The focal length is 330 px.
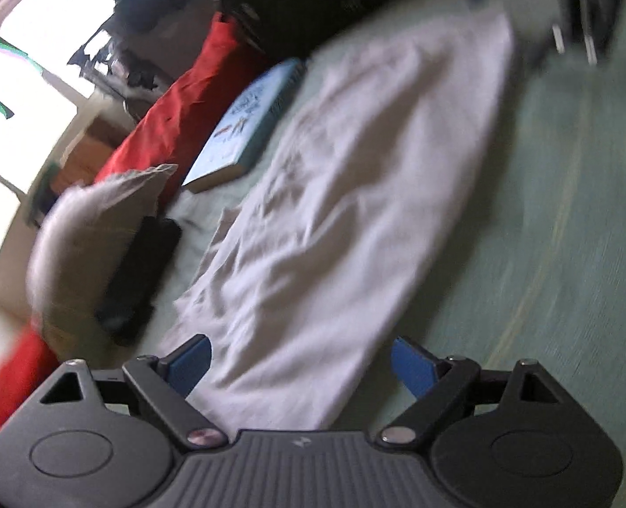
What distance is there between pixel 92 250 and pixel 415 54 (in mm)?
579

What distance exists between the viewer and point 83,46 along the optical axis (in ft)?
3.759

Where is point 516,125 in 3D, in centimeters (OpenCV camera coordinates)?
(13.6, -8.6, 17.5)

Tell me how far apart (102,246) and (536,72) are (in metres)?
0.642

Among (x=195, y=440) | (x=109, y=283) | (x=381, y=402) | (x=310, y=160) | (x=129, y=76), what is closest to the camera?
(x=195, y=440)

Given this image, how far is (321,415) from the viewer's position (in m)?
0.167

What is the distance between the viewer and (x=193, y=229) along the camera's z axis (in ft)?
1.528

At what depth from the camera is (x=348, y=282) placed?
8.12 inches

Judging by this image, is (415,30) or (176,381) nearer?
(176,381)

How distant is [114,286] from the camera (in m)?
0.471

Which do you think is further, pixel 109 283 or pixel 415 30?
pixel 109 283

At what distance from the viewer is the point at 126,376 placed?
3.26 inches

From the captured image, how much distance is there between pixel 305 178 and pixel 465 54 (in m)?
0.199

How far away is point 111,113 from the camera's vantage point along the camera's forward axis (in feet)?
5.078

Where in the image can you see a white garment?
(349, 207)

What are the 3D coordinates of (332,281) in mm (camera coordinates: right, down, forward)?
(13, 18, 216)

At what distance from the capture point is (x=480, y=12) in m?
0.277

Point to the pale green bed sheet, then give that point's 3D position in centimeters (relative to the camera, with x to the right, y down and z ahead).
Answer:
(548, 229), at (11.9, -1.3, 13.5)

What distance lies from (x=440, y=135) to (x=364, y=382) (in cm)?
17.7
